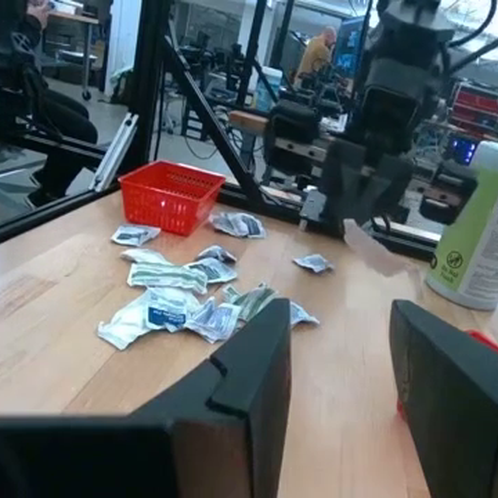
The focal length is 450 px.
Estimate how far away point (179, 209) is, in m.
0.56
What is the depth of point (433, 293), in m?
0.60
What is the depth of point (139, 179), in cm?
59.9
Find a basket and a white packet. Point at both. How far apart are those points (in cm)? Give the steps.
Basket: pixel (176, 199), depth ≈ 55.1 cm
White packet: pixel (133, 234), depth ≈ 52.6 cm
Difference in the image plane ≈ 6.2 cm
Depth difference = 55.1 - 52.6 = 2.5 cm
Straight-line distance = √(difference in the image plane² + depth difference²) = √(6.2² + 2.5²) = 6.7 cm
